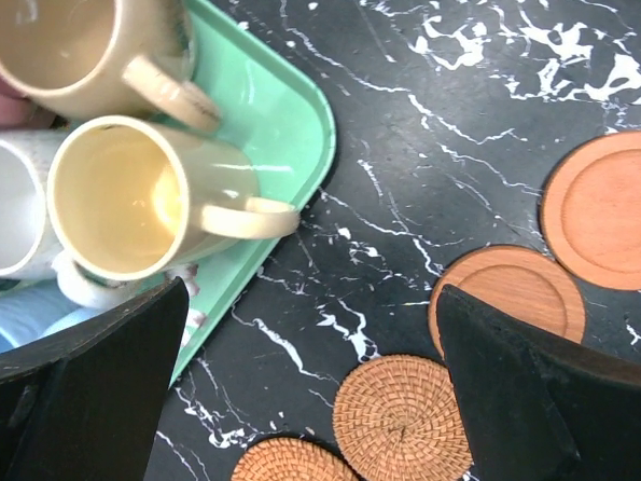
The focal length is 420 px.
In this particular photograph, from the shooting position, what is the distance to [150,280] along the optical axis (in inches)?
12.17

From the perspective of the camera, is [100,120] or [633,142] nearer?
[100,120]

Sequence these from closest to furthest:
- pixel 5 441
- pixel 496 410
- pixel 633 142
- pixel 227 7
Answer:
pixel 5 441
pixel 496 410
pixel 633 142
pixel 227 7

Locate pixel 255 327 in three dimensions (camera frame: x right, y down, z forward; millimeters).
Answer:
(-47, 63, 305)

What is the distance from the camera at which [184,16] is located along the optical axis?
238 millimetres

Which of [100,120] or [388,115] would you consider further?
[388,115]

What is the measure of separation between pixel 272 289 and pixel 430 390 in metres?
0.12

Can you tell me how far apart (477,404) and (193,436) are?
284 millimetres

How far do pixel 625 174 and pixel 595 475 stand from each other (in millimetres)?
222

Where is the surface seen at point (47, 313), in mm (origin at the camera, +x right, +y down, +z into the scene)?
(-176, 47, 267)

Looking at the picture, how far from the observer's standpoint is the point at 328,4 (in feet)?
0.87

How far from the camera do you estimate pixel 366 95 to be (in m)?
0.27

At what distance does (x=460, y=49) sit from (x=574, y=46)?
62mm

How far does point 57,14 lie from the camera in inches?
9.50

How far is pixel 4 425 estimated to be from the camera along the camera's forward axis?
0.06m

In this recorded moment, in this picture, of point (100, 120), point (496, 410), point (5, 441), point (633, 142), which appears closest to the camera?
point (5, 441)

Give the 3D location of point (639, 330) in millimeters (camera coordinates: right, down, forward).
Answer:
(188, 53, 249)

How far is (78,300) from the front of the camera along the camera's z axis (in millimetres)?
236

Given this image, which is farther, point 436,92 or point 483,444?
point 436,92

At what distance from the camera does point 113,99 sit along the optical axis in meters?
0.22

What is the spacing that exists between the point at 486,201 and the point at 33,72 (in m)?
0.27

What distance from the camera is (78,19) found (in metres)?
0.25

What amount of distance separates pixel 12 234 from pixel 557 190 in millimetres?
338
